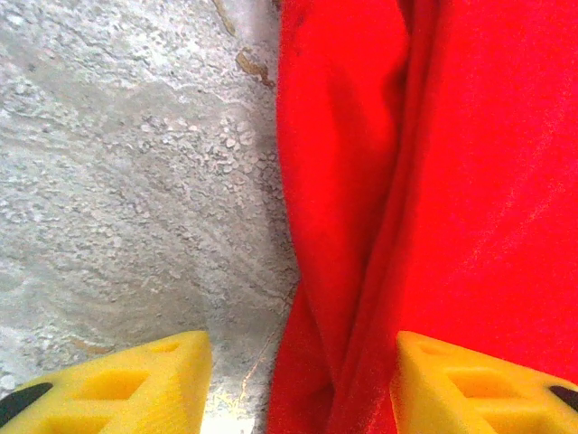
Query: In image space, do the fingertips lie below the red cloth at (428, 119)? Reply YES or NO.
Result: YES
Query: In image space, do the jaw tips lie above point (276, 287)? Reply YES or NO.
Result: NO
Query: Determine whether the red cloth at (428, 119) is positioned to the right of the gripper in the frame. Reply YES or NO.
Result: YES
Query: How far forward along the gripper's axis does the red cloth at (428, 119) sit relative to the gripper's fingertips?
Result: about 2.7 centimeters
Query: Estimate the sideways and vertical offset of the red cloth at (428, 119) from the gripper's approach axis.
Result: right 3.4 centimeters / up 5.5 centimeters
